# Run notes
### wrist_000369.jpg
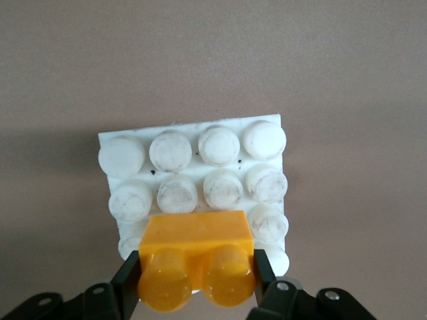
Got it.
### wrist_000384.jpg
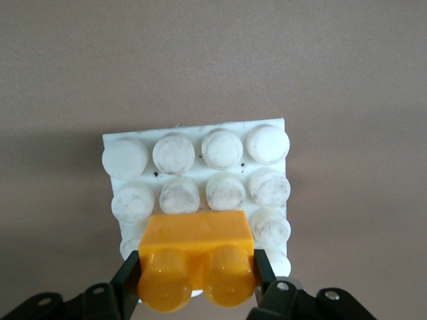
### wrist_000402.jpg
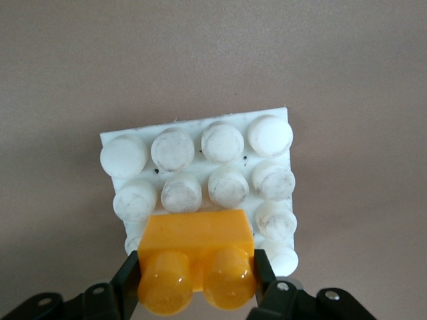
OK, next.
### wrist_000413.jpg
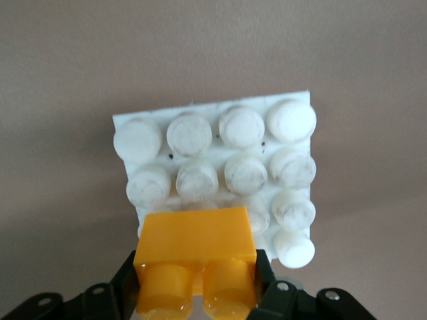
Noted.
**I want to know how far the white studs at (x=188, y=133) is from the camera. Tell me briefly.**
Close to 0.15m.

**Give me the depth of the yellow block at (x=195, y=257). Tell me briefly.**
Close to 0.13m.

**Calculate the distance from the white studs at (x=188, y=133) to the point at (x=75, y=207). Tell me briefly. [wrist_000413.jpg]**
Approximately 0.10m.

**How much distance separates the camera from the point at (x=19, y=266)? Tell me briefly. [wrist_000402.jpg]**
0.19m, roughly.

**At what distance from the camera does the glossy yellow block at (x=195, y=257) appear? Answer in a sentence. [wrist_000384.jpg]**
The depth is 0.14m.

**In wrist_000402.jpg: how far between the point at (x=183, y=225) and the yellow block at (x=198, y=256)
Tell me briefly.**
About 0.02m.

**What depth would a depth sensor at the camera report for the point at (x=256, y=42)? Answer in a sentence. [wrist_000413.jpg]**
It's about 0.15m away.

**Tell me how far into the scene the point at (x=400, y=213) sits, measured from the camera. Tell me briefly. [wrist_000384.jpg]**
0.21m, roughly.

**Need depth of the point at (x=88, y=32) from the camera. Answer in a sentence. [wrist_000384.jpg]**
It's about 0.16m away.

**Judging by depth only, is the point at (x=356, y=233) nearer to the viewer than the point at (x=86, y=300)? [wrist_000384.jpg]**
No

